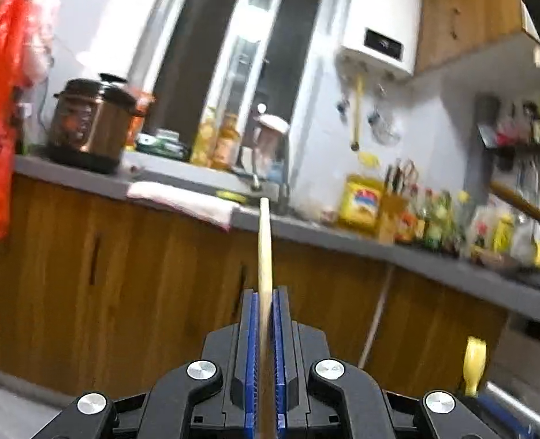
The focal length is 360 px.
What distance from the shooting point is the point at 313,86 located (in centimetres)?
158.8

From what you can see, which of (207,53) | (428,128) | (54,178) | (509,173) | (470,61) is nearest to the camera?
(54,178)

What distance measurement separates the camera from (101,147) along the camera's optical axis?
0.989 meters

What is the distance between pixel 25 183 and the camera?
0.815 meters

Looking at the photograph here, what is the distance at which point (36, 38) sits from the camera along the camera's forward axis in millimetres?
621

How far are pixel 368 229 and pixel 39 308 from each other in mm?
1216

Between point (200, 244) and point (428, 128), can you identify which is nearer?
point (200, 244)

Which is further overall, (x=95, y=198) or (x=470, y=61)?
(x=470, y=61)

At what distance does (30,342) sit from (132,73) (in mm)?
1117

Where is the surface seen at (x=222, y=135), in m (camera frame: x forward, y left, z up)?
(1.526, 0.210, 0.368)

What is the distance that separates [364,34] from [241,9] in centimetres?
64.6

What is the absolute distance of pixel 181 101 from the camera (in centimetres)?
155.1

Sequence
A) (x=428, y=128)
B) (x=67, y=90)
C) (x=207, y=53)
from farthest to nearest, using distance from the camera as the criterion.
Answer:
(x=207, y=53), (x=428, y=128), (x=67, y=90)

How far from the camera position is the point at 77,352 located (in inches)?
35.12

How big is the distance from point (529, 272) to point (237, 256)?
1.025 metres

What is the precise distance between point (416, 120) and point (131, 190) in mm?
1272

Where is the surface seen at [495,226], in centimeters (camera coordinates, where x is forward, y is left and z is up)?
(118.5, -87.3, -3.1)

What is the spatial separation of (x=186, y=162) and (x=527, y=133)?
1374 millimetres

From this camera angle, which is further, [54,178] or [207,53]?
[207,53]

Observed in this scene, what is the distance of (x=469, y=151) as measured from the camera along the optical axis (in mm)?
1399

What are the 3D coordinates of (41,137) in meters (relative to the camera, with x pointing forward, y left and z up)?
(0.962, 0.741, 0.264)

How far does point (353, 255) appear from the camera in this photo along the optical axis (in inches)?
39.86

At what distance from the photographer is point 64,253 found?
859mm
